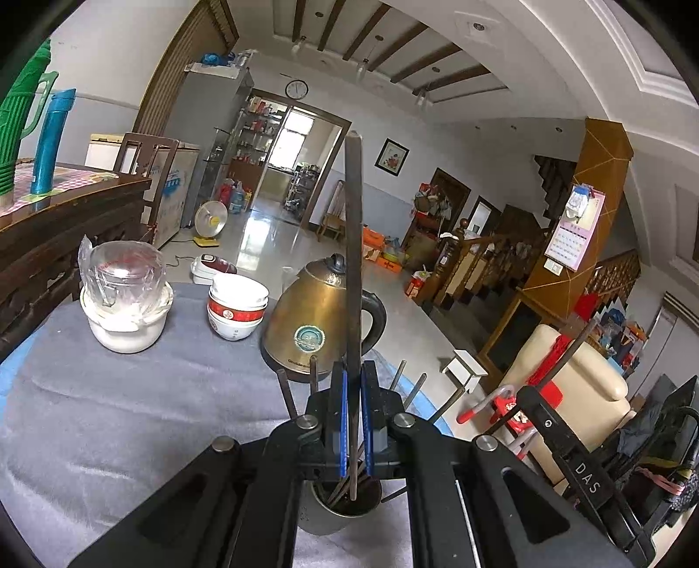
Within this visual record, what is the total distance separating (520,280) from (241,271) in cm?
343.6

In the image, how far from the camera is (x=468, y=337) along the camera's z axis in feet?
8.254

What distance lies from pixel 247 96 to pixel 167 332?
10.905ft

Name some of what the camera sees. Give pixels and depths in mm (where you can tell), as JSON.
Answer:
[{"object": "round steel utensil cup", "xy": [337, 516], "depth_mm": 199}, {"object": "grey-clothed desk", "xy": [131, 420]}, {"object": "long dark metal chopstick", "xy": [353, 245], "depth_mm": 90}, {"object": "black handle", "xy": [376, 316], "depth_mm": 510}]

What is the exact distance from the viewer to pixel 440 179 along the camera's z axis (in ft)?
15.077

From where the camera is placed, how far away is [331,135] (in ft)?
13.233

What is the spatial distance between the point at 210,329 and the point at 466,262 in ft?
10.193

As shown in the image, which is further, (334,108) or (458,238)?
(334,108)

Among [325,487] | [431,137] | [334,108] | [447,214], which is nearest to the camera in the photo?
[325,487]

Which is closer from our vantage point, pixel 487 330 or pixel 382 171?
pixel 487 330

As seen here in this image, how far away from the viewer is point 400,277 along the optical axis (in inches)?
164.98

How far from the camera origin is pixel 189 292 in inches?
22.37

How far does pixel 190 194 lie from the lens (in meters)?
2.203

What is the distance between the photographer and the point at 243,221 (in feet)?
11.579

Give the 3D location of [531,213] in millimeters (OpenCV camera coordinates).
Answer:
(3805, -1785, 4427)

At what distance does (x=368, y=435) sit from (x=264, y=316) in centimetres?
58.8

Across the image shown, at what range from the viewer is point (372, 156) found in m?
4.149

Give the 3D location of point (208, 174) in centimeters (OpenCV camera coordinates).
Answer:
(-152.2, -135.5, 239.0)
